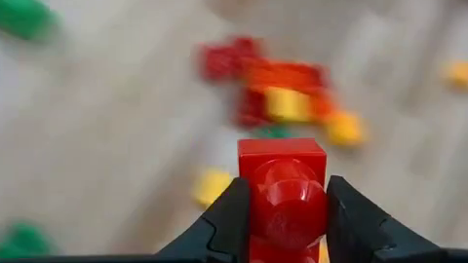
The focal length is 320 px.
Compared with the small yellow block at (288, 102), does the green block at (6, 6) have more room between it and the photo's bottom edge?
Answer: yes
If the image's left-right axis were reversed, which side of the green block at (6, 6) would the small yellow block at (288, 102) be on: left or right?
Answer: left
From the camera's view, is it untrue that the green block at (6, 6) is not to the right of the small yellow block at (288, 102)?
Answer: no
